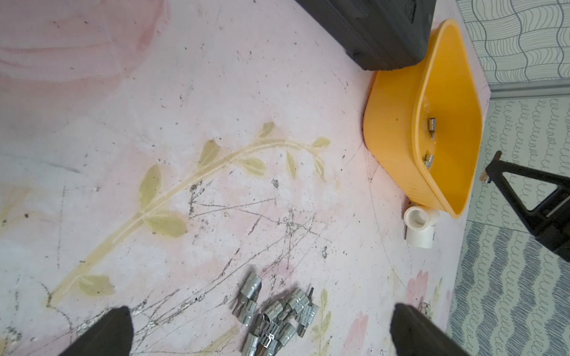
1. Give me the range from the camera to pixel (x=91, y=37). Use m. No need to be exact. Leave out the unit.
0.13
2. Is pixel (x=403, y=178) less than 0.8 m from the camera? Write 1 for yes and 0 for no.
1
3. Which is the closer of the two, pixel (x=537, y=70) or pixel (x=96, y=172)?
pixel (x=96, y=172)
